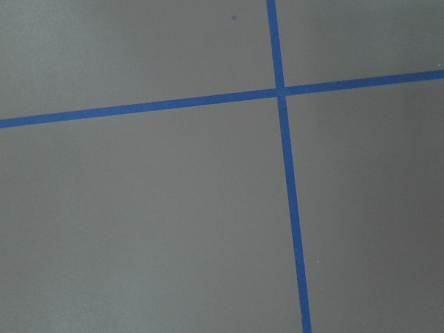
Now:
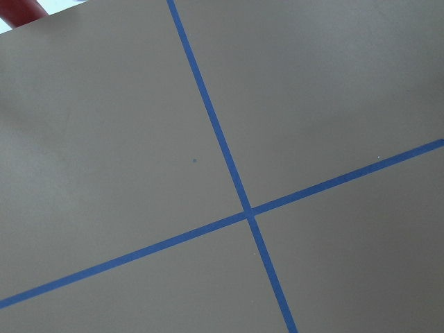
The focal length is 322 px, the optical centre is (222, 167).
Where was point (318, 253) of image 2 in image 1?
[341, 150]
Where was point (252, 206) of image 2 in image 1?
[286, 85]
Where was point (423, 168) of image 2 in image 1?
out of view
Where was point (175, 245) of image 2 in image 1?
[193, 106]
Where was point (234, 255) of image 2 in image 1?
[253, 132]
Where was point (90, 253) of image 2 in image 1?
[98, 93]
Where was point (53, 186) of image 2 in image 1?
[65, 8]
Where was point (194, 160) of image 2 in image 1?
[234, 17]
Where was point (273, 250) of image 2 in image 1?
[296, 136]
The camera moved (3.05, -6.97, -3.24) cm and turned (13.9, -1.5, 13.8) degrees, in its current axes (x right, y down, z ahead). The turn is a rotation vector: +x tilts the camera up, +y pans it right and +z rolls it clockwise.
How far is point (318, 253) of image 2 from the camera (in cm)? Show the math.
In image 1: (341, 150)
Lens distortion: small
With the camera's turn undone = (341, 150) rotated by (-13.9, 1.5, -13.8) degrees = (353, 199)
Shift in y = 199 - 253 = -54 px
Pixels from centre = 199 - 167 = 32 px
Depth = (focal length * move down - pixels from centre * move ahead) / shift = (322 * (-6.97) - 32 * (-3.24)) / (-54) = (-2244.34 - (-103.68)) / (-54) = -2140.66 / (-54) = 39.6 cm
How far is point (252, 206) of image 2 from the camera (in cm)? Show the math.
In image 1: (286, 85)
Lens distortion: small
With the camera's turn undone = (286, 85) rotated by (-13.9, 1.5, -13.8) degrees = (281, 151)
Shift in y = 151 - 206 = -55 px
Pixels from centre = 151 - 167 = -16 px
Depth = (focal length * move down - pixels from centre * move ahead) / shift = (322 * (-6.97) - (-16) * (-3.24)) / (-55) = (-2244.34 - 51.84) / (-55) = -2296.18 / (-55) = 41.7 cm
